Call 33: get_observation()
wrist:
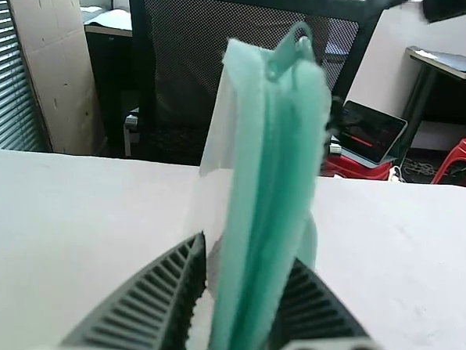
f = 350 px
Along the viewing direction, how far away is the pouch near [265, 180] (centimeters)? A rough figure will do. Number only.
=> 9
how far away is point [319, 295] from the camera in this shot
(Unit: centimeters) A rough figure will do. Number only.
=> 11
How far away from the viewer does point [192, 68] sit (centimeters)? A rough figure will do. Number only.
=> 69
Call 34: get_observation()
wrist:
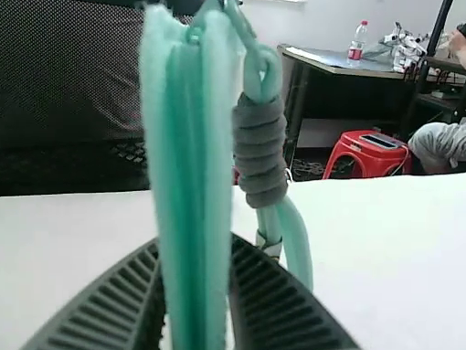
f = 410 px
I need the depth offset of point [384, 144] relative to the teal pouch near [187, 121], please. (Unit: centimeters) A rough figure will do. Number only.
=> 186
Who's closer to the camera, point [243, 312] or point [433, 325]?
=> point [243, 312]
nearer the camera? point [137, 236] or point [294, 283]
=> point [294, 283]
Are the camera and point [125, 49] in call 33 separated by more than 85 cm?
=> yes
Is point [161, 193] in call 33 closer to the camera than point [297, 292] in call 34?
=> no
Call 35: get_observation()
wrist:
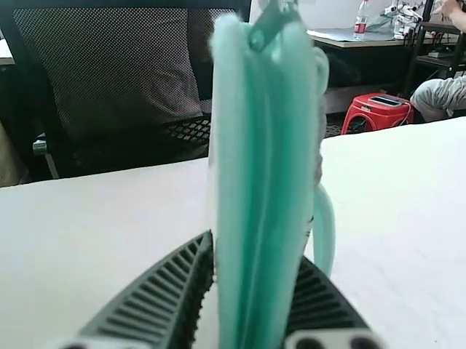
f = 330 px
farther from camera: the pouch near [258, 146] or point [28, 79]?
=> point [28, 79]
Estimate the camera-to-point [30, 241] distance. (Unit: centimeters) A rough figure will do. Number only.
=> 32
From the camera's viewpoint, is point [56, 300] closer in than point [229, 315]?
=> no
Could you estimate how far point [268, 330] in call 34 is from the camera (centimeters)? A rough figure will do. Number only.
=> 10
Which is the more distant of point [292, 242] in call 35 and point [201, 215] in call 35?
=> point [201, 215] in call 35
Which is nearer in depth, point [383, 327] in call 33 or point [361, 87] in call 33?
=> point [383, 327] in call 33
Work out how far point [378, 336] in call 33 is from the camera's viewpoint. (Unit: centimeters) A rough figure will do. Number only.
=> 28
